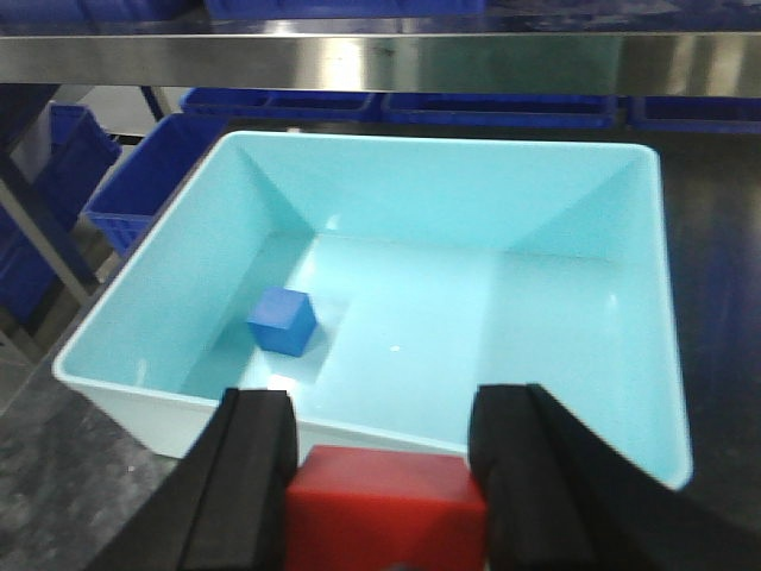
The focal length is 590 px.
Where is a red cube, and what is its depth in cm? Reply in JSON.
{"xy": [388, 507], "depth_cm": 9.4}
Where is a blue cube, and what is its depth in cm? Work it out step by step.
Position in the image: (282, 320)
Opposite edges: (275, 353), (289, 289)
Apparent size = √((289 − 275)² + (353 − 289)²) = 66 px
Physical size ≈ 4.8 cm
Distance from the camera = focal length × physical size / apparent size = 590 × 4.8 / 66 = 42.9 cm
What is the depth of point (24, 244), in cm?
130.6
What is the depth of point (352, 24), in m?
0.588
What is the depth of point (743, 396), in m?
0.368
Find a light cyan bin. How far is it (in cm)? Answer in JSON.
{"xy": [119, 386], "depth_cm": 30.6}
